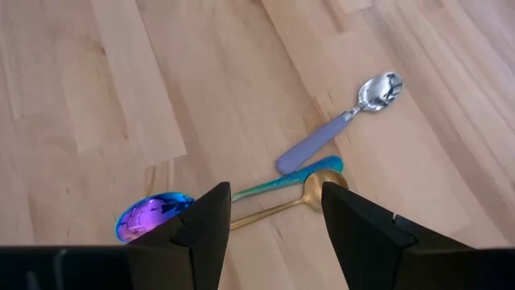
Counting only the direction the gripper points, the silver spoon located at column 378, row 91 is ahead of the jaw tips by 175 mm.
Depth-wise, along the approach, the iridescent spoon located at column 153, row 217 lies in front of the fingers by 72 mm.
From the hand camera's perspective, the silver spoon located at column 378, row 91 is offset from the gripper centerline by 14 mm up.
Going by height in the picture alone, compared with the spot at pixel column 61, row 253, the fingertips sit higher.
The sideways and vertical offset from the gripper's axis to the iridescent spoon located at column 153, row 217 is 89 mm left and 65 mm down.
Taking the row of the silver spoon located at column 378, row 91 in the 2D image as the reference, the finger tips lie below it.
